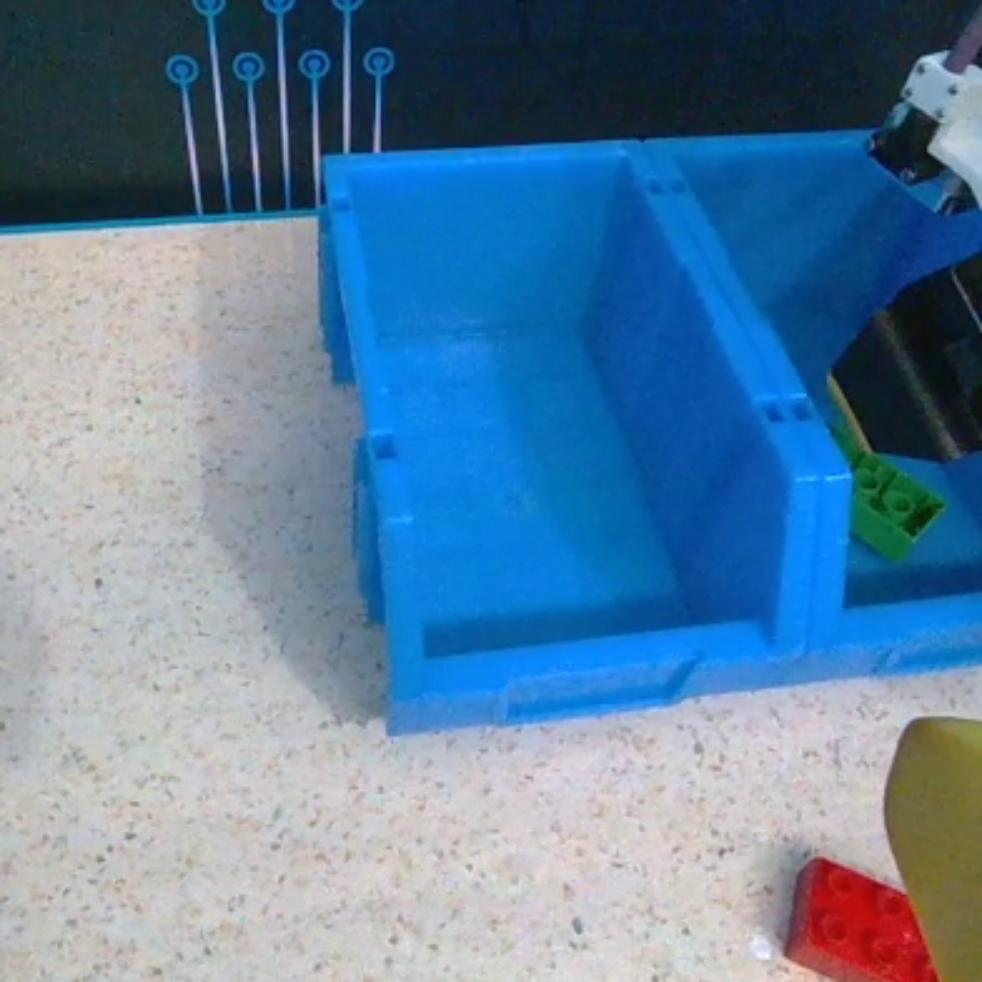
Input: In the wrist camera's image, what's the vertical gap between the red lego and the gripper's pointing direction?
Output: Down 22.9 centimeters.
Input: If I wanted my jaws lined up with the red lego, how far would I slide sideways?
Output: Right 15.3 centimeters.
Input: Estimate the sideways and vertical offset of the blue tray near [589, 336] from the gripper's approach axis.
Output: Right 9.8 centimeters, then down 12.5 centimeters.
